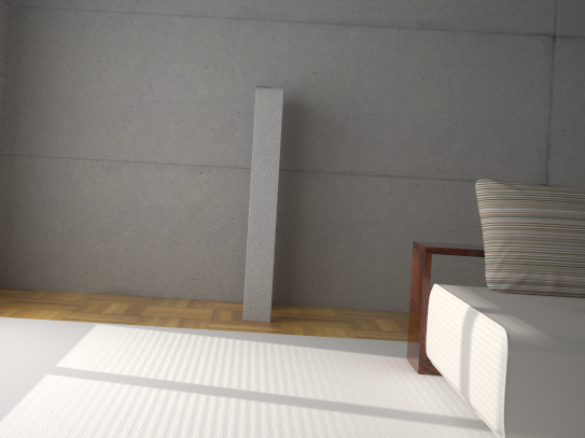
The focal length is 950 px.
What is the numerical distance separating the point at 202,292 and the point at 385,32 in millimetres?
2590

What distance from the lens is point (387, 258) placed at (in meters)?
7.84

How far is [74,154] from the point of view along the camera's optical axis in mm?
7689

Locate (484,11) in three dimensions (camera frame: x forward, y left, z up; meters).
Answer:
(7.76, -1.56, 1.69)

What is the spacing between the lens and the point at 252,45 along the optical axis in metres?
7.70

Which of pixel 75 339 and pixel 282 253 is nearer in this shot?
pixel 75 339

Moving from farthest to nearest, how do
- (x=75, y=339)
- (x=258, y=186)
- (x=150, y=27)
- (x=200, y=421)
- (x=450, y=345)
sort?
(x=150, y=27)
(x=258, y=186)
(x=75, y=339)
(x=450, y=345)
(x=200, y=421)

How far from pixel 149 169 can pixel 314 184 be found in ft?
4.43

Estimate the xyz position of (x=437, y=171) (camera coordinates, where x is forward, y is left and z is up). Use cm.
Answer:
(782, -118, 39)

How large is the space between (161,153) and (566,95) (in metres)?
3.33

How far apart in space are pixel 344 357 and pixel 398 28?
10.3ft

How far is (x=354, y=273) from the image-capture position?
25.7ft

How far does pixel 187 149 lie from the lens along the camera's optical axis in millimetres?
7721

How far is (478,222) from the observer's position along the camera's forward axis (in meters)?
7.85

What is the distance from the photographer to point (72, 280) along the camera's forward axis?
25.4ft

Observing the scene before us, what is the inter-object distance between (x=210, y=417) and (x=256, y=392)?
55 cm

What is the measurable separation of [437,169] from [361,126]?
28.0 inches

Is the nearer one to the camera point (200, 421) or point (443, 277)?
point (200, 421)

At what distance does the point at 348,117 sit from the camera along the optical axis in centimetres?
776

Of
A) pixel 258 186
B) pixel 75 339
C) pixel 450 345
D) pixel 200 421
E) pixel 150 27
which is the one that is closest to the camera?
pixel 200 421

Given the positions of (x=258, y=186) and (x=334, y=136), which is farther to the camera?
(x=334, y=136)

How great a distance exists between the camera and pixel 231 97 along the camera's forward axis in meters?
7.71

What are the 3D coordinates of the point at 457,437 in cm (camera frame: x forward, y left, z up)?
(421, -70, -93)
